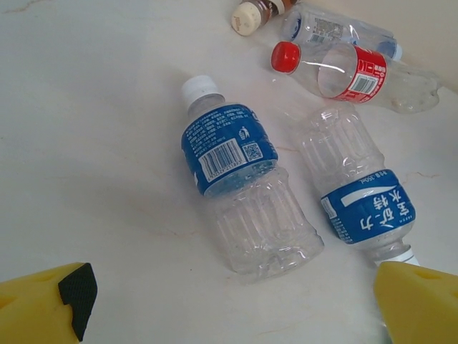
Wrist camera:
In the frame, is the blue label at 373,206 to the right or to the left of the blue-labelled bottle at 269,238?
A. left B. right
B
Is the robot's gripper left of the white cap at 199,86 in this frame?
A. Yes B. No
B
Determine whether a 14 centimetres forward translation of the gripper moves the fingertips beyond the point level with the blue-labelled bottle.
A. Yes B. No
A
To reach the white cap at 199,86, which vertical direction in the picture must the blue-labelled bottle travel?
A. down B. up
B
